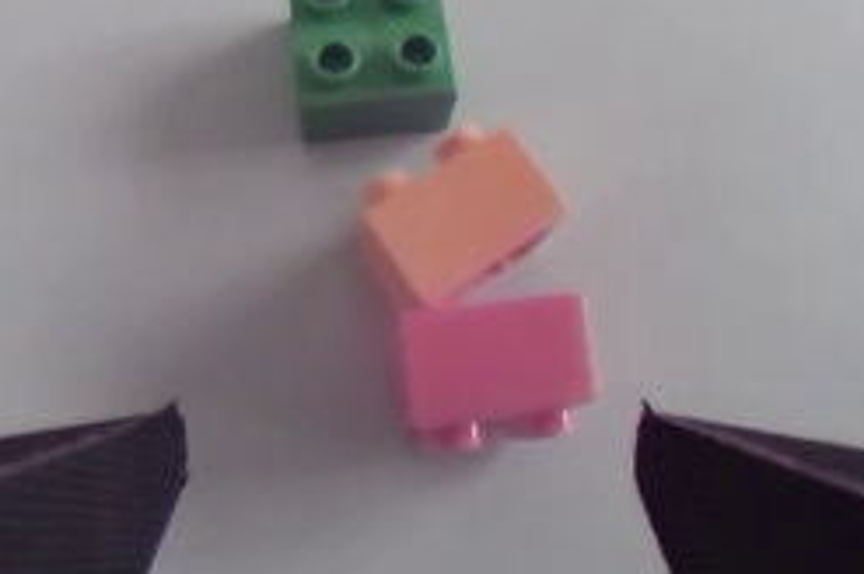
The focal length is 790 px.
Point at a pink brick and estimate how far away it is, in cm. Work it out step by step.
Location: (498, 365)
Endpoints: (405, 385), (588, 358)
Apparent size = sqrt((588 - 405)^2 + (385 - 358)^2) = 185 px
Real size: about 3.1 cm
Depth = focal length * real size / apparent size = 790 * 3.1 / 185 = 13.2 cm
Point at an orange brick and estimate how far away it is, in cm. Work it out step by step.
Location: (459, 218)
Endpoints: (373, 265), (532, 164)
Apparent size = sqrt((532 - 373)^2 + (265 - 164)^2) = 188 px
Real size: about 3.3 cm
Depth = focal length * real size / apparent size = 790 * 3.3 / 188 = 13.9 cm
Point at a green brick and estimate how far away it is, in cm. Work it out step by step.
Location: (376, 61)
Endpoints: (296, 57), (449, 44)
Apparent size = sqrt((449 - 296)^2 + (57 - 44)^2) = 154 px
Real size: about 3.0 cm
Depth = focal length * real size / apparent size = 790 * 3.0 / 154 = 15.4 cm
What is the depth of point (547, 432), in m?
0.130
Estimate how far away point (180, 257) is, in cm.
16.0
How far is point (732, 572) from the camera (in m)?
0.078
